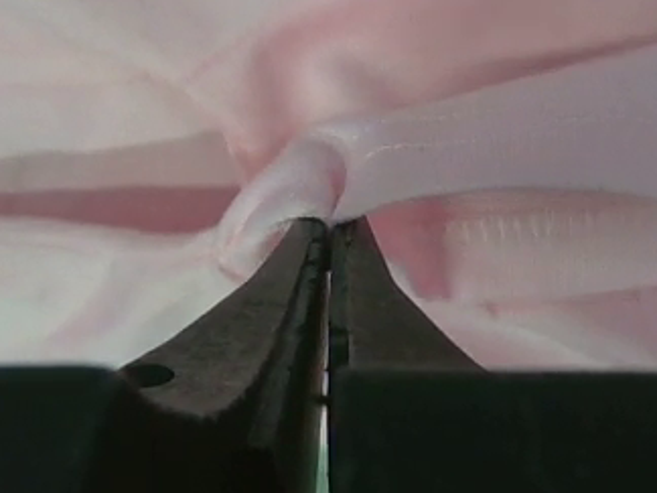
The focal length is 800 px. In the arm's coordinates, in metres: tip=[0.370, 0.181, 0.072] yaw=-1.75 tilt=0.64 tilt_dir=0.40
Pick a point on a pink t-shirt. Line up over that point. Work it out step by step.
Pink t-shirt: pixel (305, 181)
Going straight down, the gripper lands at: (402, 158)
Gap right in the picture ≈ -0.022 m
Gap up in the picture ≈ -0.007 m
Picture right, in the arm's axes = (cos(yaw), sin(yaw)) = (cos(-1.75), sin(-1.75)) = (-0.178, -0.984)
Picture up, in the arm's axes = (-sin(yaw), cos(yaw)) = (0.984, -0.178)
Move = gap right · picture right + gap up · picture up = -0.022 · (-0.178, -0.984) + (-0.007) · (0.984, -0.178) = (-0.003, 0.023) m
Target = tip + move = (0.370, 0.181) + (-0.003, 0.023) = (0.367, 0.204) m
Distance to move = √((-0.003)² + 0.023²) = 0.023 m
Lined up before moving (within 0.02 m)? 0.023 ≥ 0.02, so no
